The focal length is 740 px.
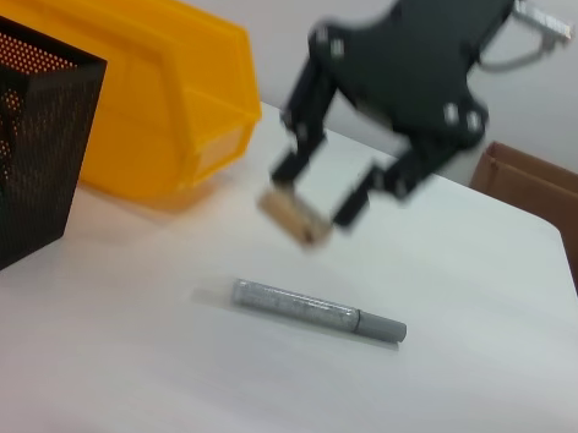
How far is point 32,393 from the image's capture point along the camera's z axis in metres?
0.317

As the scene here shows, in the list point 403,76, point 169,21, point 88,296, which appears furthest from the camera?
point 169,21

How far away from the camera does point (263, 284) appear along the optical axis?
0.439 m

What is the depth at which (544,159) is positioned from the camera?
99.85 inches

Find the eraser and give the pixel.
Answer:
(293, 217)

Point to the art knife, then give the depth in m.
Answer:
[319,310], 0.437 m

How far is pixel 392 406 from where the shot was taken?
395mm

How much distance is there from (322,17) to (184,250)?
0.465 metres

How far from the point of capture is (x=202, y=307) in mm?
419

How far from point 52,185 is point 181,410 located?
0.142m

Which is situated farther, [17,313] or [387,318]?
[387,318]

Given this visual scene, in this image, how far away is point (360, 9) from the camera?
840mm

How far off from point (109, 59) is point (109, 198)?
0.094 meters

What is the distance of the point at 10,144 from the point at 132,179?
14.9 cm

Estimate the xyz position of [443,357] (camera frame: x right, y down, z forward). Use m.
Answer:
(0.095, 0.087, 0.460)

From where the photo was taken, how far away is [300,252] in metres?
0.527

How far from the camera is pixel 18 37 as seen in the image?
40.9 centimetres

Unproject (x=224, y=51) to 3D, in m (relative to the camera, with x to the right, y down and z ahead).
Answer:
(-0.049, -0.127, 0.572)

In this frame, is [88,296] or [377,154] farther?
[377,154]
